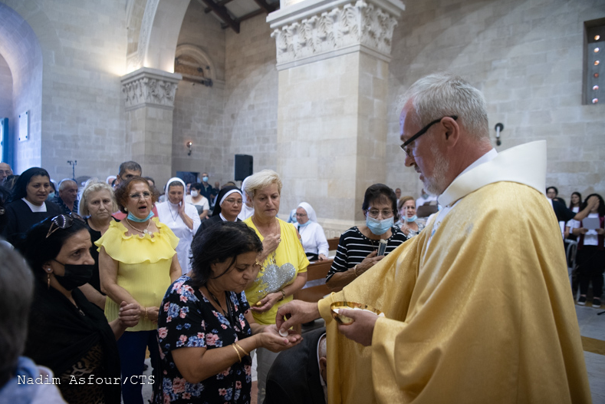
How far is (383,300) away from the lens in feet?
5.44

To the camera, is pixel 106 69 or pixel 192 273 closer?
pixel 192 273

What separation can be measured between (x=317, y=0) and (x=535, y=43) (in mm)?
5018

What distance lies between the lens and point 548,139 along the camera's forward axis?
8017 millimetres

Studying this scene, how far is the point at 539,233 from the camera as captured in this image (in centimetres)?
118

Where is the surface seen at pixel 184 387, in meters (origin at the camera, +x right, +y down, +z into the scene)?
(-0.46, 0.73, 1.56)

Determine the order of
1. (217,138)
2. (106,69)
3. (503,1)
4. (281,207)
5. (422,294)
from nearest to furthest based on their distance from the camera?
(422,294) → (281,207) → (503,1) → (106,69) → (217,138)

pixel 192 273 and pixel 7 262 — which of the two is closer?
pixel 7 262

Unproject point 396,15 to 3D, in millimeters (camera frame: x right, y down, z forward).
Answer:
(1496, -2973, 6348)

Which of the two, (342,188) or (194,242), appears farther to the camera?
(342,188)

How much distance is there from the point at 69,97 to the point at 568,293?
12931mm

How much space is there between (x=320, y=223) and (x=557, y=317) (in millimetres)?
5113

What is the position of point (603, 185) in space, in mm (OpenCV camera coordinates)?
(5643, -308, 7411)

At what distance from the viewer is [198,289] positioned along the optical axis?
1.66m

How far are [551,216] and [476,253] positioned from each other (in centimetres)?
32

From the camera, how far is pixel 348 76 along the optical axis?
592 cm

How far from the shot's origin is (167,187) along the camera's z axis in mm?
4555

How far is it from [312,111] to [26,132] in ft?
32.8

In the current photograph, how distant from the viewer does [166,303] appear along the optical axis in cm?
159

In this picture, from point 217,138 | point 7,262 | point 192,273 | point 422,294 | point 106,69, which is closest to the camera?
point 7,262

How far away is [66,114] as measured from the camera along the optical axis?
37.0ft

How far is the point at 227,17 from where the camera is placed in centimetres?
1411

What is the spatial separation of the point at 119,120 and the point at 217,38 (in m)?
5.06
